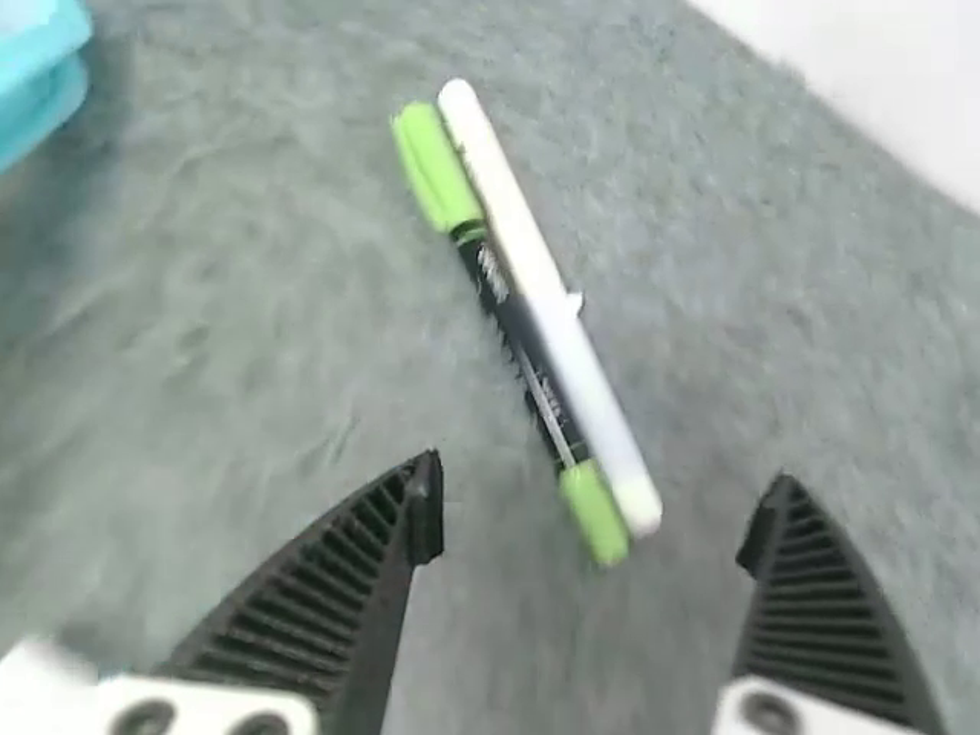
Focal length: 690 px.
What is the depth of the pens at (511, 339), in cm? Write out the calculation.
True span ≈ 14.8 cm
Edge pixels: (405, 109), (615, 561)
Span in pixels = √((615 - 405)² + (561 - 109)²) = 498 px
Depth = focal length × true span / span in pixels = 690 × 14.8 / 498 = 20.5 cm
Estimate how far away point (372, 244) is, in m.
0.205
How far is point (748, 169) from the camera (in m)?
0.259
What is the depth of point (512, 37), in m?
0.246
